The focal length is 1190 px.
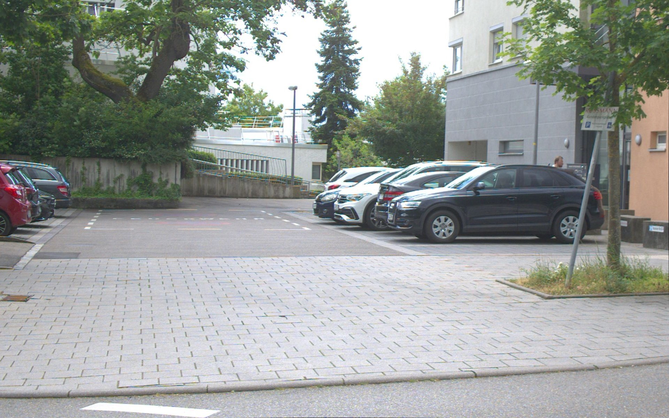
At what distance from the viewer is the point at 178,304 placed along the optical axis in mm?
13985

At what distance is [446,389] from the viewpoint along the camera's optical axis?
8.69m

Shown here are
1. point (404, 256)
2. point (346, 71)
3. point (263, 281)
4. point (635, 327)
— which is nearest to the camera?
point (635, 327)

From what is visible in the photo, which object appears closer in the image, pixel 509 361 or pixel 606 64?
pixel 509 361

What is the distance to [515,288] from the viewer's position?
15.0 meters

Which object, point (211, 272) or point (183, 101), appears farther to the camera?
point (183, 101)

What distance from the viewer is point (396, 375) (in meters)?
9.11

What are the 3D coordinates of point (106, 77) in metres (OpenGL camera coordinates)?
(-7.80, 4.36, -41.15)

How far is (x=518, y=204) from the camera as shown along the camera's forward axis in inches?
927

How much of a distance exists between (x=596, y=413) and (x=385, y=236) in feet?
59.4

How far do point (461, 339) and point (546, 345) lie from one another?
0.82 metres

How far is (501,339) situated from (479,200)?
12.6 metres

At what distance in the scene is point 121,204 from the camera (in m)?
38.6

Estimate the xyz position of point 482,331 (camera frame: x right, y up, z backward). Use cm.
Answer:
(144, -120, -1143)

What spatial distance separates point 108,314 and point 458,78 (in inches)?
1456

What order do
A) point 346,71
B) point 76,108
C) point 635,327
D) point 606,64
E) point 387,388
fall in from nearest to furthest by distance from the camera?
point 387,388, point 635,327, point 606,64, point 76,108, point 346,71

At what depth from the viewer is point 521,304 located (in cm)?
1343

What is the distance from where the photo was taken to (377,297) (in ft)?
46.9

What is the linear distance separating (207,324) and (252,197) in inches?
1342

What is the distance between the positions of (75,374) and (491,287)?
269 inches

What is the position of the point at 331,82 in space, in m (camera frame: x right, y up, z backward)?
(-0.03, 7.31, -71.63)

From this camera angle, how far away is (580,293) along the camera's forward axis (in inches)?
551

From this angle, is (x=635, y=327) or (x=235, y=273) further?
(x=235, y=273)
